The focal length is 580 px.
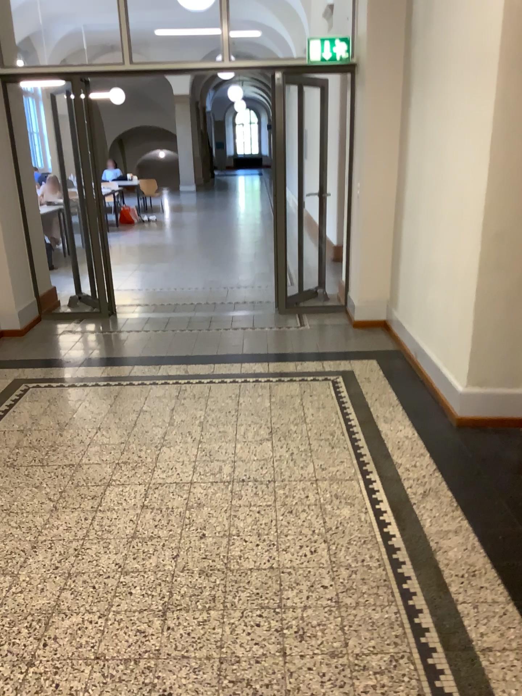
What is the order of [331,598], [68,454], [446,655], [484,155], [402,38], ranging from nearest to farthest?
[446,655]
[331,598]
[484,155]
[68,454]
[402,38]

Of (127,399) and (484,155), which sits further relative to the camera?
(127,399)

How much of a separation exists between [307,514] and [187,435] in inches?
38.5

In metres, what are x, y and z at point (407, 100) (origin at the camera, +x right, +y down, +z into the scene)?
(1.14, -1.84, 4.45)

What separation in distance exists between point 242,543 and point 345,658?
662 millimetres

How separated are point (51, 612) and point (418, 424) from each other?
213 cm

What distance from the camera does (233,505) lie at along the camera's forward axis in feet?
8.57

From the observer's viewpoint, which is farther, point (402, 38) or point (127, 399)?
point (402, 38)

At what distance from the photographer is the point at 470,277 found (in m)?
3.04

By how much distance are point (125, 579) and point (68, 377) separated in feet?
7.24

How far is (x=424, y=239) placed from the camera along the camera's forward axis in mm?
3969

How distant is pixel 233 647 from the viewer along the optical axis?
1870mm

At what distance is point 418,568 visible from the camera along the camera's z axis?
7.17 ft

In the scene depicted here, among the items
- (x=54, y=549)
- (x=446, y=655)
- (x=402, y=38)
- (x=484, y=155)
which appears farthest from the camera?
(x=402, y=38)

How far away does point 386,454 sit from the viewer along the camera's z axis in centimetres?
300

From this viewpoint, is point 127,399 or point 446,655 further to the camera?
point 127,399

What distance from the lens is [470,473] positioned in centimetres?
279

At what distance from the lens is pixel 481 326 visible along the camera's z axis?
3100mm

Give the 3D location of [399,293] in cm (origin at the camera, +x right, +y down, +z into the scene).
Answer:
(115, -38, 475)

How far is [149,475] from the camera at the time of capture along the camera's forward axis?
9.39 ft

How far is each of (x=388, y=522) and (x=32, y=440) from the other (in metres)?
1.99

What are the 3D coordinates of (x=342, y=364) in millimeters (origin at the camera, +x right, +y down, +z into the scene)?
(611, 177, 4273)

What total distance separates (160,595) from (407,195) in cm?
351
